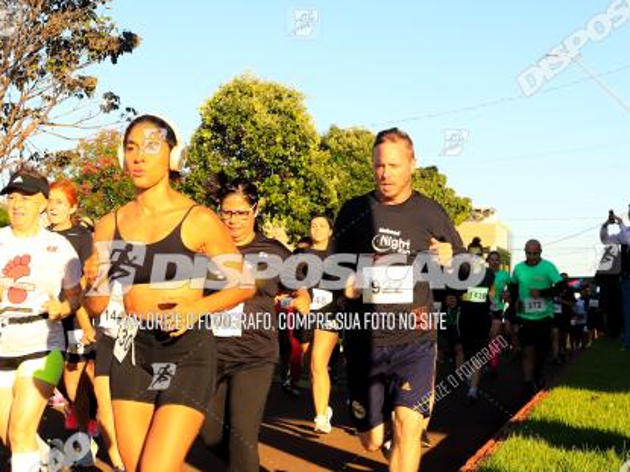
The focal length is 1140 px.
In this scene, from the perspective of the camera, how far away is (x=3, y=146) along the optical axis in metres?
21.2

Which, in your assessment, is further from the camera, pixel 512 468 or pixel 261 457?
pixel 261 457

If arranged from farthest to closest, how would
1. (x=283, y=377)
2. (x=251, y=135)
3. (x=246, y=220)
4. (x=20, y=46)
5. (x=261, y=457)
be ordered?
(x=251, y=135) → (x=20, y=46) → (x=283, y=377) → (x=261, y=457) → (x=246, y=220)

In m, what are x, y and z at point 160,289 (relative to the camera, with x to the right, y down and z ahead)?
(-0.69, 0.24, 5.09)

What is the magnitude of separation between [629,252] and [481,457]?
1200cm

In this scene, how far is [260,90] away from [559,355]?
143 ft

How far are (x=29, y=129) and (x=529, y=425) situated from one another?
14012 millimetres

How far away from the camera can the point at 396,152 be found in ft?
22.0

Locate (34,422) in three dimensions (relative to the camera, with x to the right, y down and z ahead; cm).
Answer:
(-165, 110, 665)

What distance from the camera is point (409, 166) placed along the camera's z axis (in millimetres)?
6777

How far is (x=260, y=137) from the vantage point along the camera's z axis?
201 feet

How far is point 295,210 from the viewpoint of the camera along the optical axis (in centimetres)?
6119

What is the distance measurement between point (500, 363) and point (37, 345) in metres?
17.4

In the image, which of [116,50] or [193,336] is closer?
[193,336]

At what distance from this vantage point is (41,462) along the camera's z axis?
675cm

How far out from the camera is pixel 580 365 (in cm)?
1821

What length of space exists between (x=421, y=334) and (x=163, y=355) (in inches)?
83.2

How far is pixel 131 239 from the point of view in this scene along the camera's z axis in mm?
5268

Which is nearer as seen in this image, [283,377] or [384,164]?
[384,164]

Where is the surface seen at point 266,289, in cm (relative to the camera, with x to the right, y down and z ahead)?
(-29, 31, 670)

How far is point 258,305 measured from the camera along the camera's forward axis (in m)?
6.98

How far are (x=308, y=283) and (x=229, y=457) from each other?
5498 millimetres

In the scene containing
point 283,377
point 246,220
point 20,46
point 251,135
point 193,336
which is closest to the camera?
point 193,336
